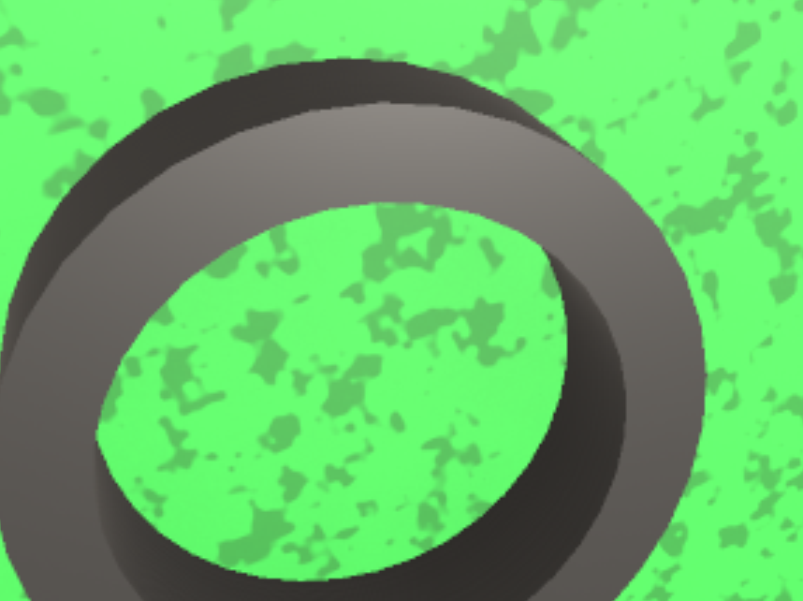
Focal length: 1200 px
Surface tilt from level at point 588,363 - 90 degrees
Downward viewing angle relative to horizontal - 62 degrees
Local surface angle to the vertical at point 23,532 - 90 degrees
